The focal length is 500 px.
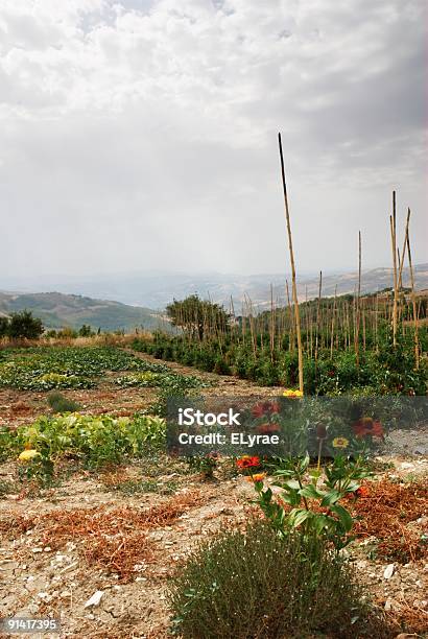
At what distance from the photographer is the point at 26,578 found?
254 cm

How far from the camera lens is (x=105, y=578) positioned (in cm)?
247

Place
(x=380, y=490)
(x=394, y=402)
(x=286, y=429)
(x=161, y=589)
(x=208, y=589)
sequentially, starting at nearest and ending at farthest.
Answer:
(x=208, y=589) < (x=161, y=589) < (x=380, y=490) < (x=286, y=429) < (x=394, y=402)

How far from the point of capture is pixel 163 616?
84.7 inches

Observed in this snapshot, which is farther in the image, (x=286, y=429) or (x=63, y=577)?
(x=286, y=429)

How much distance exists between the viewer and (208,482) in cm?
386

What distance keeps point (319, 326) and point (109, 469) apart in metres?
10.6

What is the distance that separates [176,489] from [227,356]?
962cm

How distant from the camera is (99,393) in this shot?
9.56 meters

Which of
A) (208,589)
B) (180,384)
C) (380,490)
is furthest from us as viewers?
(180,384)

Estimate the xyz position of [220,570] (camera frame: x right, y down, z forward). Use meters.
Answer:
(0.03, 0.95, 1.90)

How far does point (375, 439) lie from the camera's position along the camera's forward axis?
4.53 meters

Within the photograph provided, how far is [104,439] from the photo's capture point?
472cm

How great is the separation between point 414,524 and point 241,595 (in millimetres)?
1363

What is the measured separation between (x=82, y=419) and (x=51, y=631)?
319cm

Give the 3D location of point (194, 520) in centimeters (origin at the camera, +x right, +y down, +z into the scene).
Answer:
(-12, 123, 307)

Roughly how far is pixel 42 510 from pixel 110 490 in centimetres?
53

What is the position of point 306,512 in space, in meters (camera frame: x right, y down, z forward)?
(0.36, 0.75, 1.96)

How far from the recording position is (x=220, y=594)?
1822 millimetres

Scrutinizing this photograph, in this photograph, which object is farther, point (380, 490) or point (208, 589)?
point (380, 490)

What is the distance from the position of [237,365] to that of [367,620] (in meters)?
10.0

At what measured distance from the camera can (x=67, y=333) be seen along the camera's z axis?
24859 mm

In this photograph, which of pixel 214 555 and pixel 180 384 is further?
pixel 180 384
